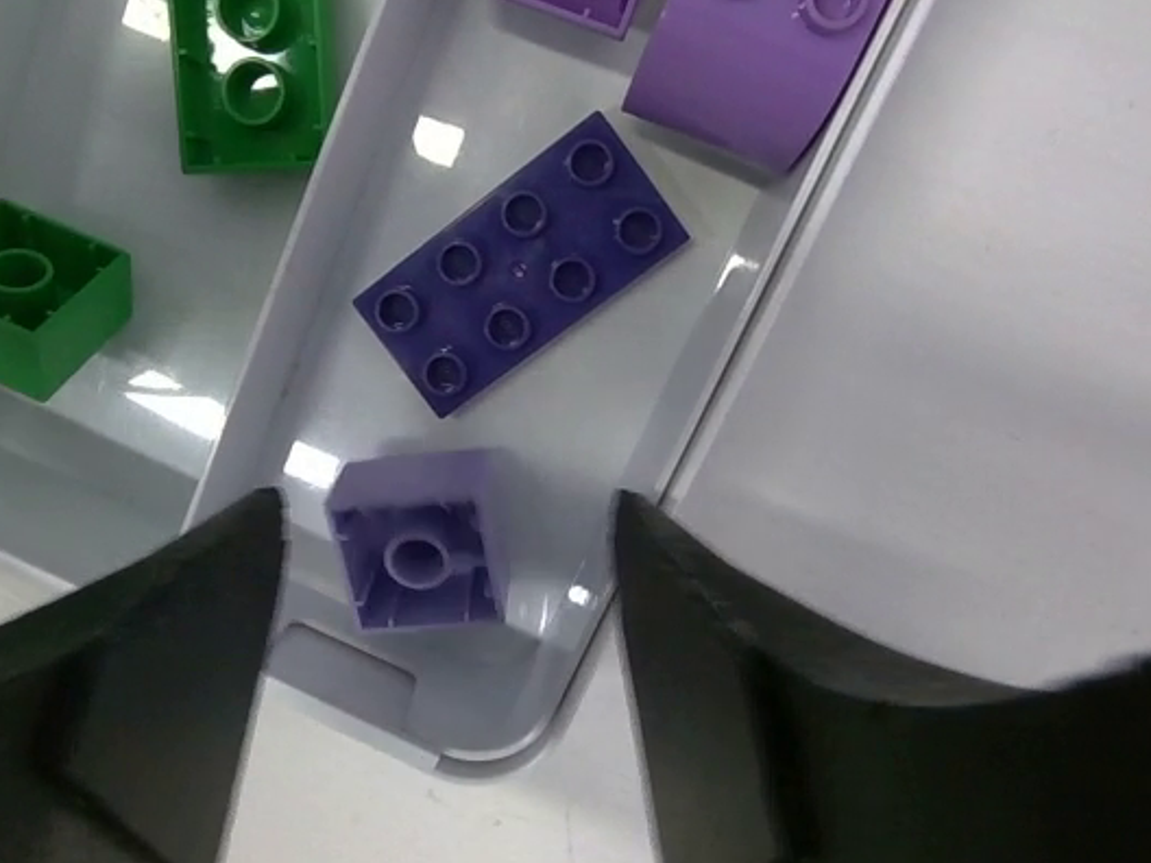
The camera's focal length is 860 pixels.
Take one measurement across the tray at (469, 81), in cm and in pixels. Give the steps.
Actual size: about 8.1 cm
Edge pixels: (332, 139), (731, 345)
Size in pixels = sqrt((731 - 332)^2 + (345 - 139)^2) = 449 px
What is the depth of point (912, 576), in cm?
19.2
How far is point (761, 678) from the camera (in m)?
0.072
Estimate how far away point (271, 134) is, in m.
0.176
